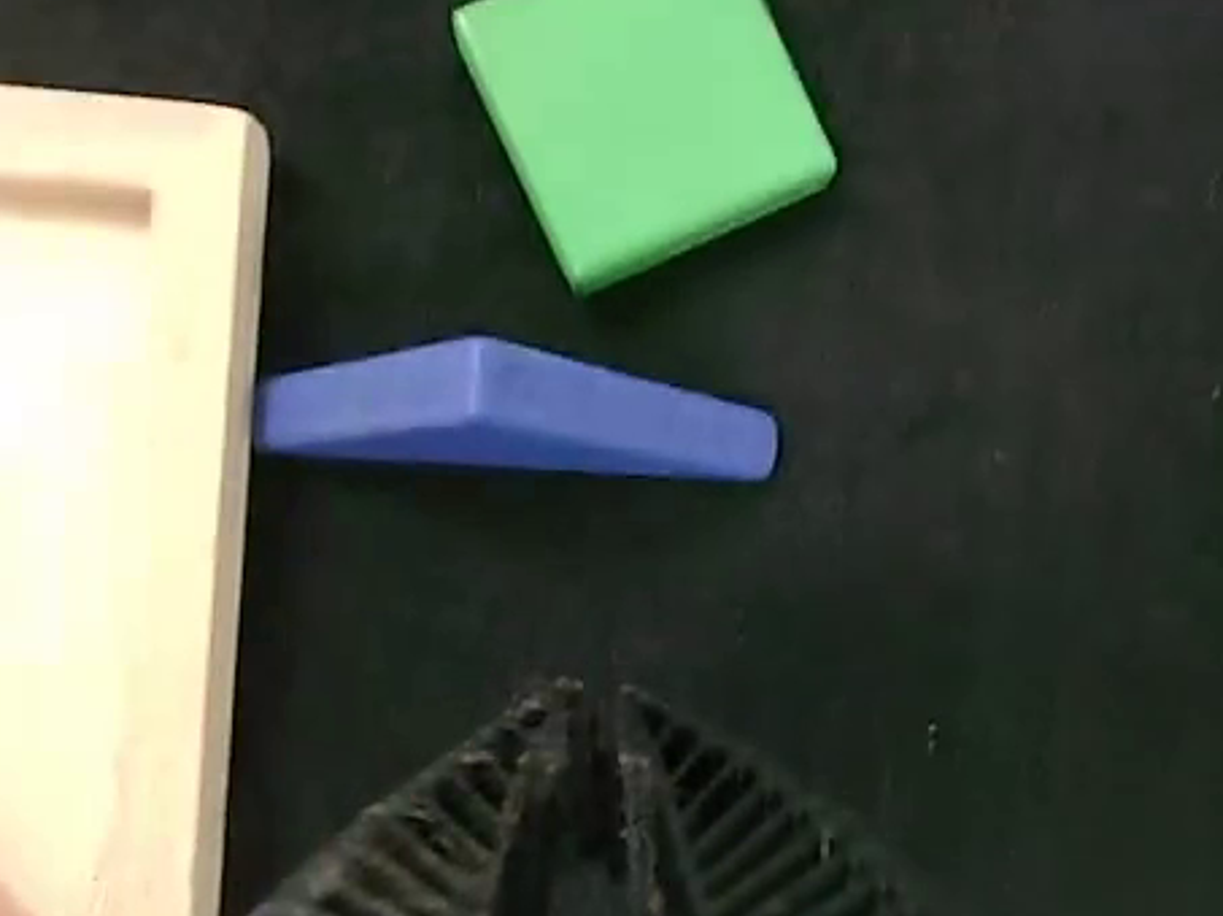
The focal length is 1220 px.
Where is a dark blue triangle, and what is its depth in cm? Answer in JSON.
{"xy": [511, 414], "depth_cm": 12.6}
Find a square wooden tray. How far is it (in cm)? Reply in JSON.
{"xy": [203, 471], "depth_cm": 14.6}
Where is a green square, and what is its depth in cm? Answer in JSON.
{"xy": [638, 106], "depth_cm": 15.0}
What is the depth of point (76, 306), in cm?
15.2
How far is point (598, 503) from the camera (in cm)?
15.9
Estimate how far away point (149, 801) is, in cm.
14.6
